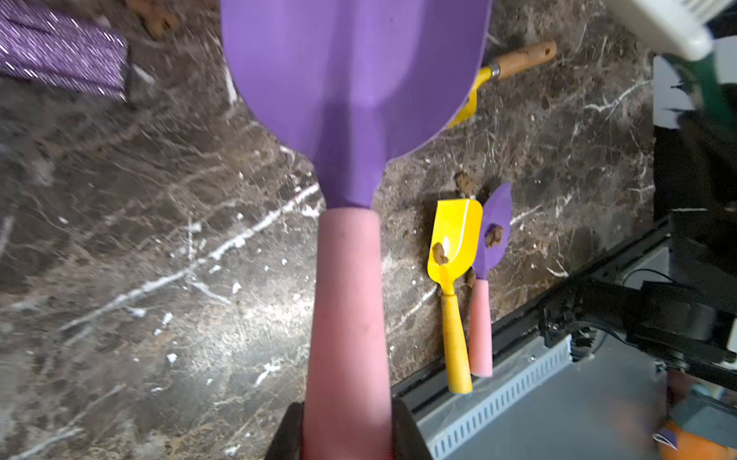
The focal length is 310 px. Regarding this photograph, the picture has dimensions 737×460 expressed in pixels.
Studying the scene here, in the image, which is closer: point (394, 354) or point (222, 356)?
point (222, 356)

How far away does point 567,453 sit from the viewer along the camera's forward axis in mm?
554

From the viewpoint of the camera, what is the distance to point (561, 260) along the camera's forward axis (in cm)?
49.3

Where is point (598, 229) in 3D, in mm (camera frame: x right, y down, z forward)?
(366, -1, 538)

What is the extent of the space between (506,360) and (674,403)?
0.58 m

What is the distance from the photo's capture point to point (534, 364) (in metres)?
0.48

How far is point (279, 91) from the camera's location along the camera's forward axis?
8.7 cm

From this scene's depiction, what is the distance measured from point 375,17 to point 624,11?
0.17m

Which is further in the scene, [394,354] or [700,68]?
[394,354]

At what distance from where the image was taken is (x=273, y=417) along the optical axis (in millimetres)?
278

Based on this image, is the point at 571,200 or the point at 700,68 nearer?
the point at 700,68

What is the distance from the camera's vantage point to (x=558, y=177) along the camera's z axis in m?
0.47

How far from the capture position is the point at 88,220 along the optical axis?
0.644 feet

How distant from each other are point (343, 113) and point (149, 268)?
8.24 inches

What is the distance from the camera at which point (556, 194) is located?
471 mm

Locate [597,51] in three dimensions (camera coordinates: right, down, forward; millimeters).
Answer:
(327, -241, 488)

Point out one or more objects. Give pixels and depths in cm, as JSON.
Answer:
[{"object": "purple hand trowel", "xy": [355, 67], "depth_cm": 9.4}]

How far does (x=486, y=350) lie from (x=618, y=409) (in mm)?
479
